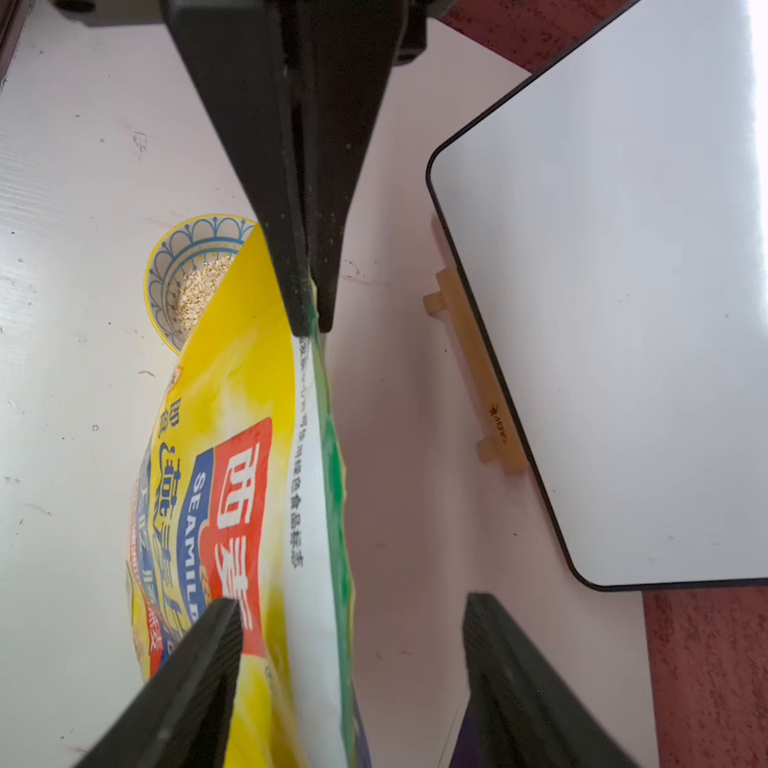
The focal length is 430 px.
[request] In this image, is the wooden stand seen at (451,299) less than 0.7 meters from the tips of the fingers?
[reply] Yep.
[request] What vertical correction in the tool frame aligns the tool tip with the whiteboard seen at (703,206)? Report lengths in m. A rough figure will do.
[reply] 0.05 meters up.
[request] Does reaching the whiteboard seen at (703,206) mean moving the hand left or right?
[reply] Right.
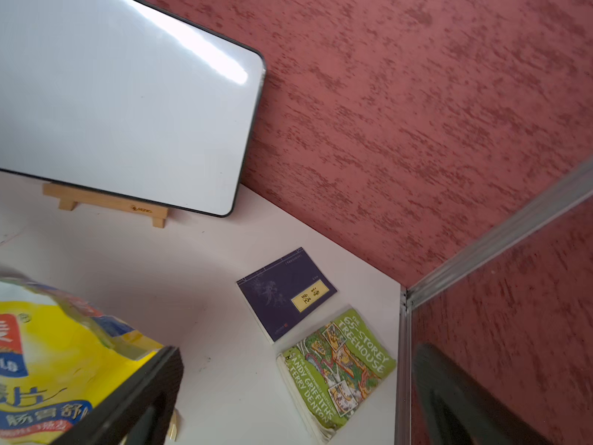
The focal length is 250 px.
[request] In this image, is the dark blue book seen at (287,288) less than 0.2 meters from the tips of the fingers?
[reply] Nope.
